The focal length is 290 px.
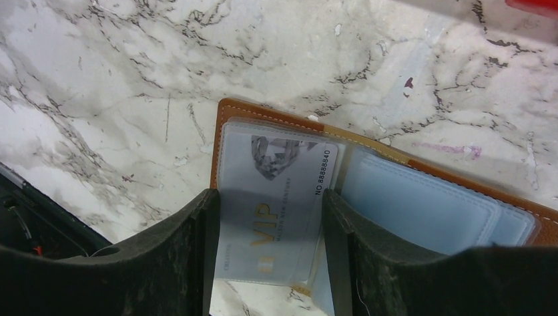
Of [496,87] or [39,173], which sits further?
[39,173]

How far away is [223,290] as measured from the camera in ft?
0.690

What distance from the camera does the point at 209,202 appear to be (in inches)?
4.78

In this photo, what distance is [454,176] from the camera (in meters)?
0.124

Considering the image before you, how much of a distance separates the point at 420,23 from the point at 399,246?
90 millimetres

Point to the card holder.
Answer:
(227,113)

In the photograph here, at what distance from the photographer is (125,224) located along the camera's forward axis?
23.7cm

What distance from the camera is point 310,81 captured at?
5.49 inches

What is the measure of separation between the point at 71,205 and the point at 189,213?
0.223 meters

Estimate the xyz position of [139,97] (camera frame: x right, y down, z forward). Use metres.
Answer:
(-0.091, -0.039, 0.189)

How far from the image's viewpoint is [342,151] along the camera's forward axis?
0.141m

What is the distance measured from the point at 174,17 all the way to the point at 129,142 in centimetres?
9.4

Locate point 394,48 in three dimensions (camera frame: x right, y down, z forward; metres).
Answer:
(0.048, -0.046, 0.121)

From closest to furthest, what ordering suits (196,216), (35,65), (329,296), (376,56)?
(196,216) → (376,56) → (329,296) → (35,65)

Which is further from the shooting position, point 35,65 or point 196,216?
point 35,65

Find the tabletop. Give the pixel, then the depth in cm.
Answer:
[131, 77], 18.7 cm

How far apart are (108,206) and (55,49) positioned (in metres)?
0.124

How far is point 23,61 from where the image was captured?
230mm

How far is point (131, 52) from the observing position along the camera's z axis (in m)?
0.181
